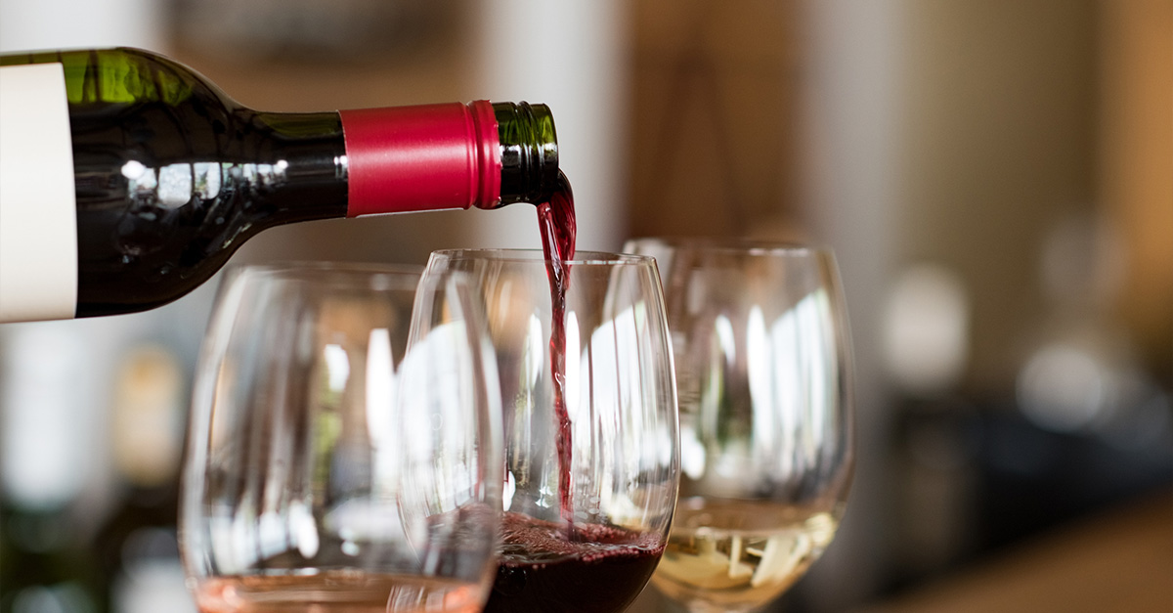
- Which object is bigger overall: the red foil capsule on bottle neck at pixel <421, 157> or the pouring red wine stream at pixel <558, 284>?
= pouring red wine stream
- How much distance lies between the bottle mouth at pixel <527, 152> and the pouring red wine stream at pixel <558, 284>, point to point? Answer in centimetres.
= 3.8
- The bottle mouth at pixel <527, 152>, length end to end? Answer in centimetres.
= 2.8
